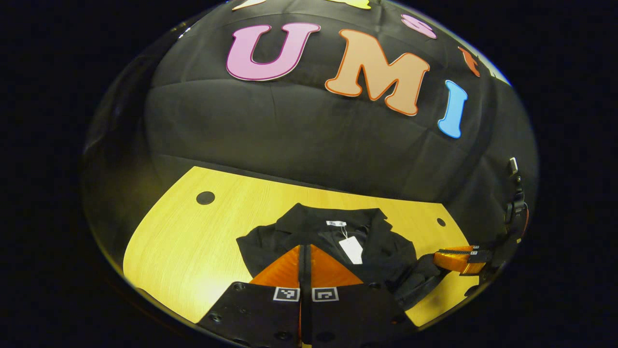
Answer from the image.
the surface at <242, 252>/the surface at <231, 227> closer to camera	The surface at <242, 252>.
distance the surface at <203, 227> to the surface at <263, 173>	30.2 cm.
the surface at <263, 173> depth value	51.0 cm.
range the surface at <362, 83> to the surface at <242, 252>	53.5 cm.
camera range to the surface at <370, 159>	47.7 cm.
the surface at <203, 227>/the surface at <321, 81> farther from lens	The surface at <321, 81>.
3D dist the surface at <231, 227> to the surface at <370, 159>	45.6 cm.
